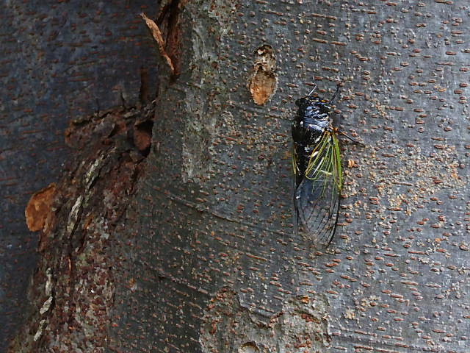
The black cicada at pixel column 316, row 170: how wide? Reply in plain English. It measures about 1.6 cm.
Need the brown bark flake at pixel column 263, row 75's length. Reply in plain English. I'd say 2.0 cm.
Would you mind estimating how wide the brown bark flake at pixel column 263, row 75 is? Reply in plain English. Around 0.9 cm, I'd say.
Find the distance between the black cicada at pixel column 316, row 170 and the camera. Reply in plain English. Roughly 29.1 cm from the viewpoint.
